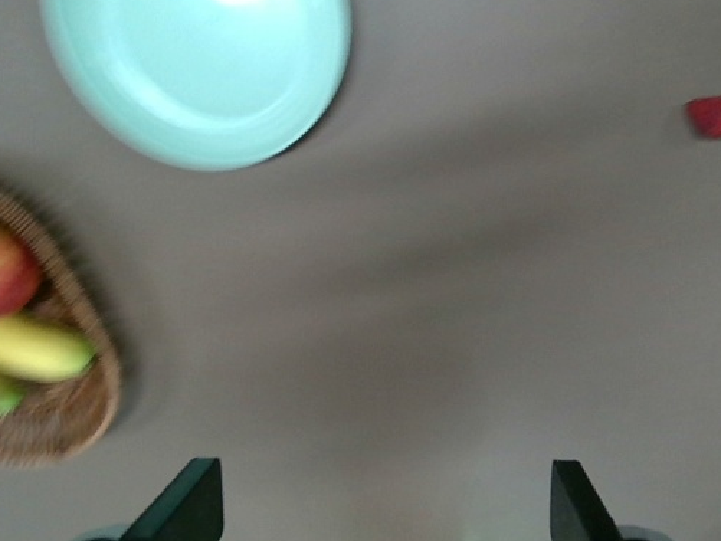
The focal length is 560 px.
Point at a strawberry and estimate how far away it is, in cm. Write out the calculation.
Pixel: (714, 117)
Edges: (712, 96), (718, 139)
Span in pixels = √((718 − 712)² + (139 − 96)²) = 43 px
Actual span ≈ 3.2 cm
Depth = focal length × actual span / span in pixels = 560 × 3.2 / 43 = 41.7 cm
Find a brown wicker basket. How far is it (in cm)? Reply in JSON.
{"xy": [59, 419], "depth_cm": 50.8}
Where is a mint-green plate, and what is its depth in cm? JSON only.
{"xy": [199, 23], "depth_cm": 39.1}
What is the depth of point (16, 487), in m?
0.557
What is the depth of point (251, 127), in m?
0.415
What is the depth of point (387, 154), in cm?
43.5
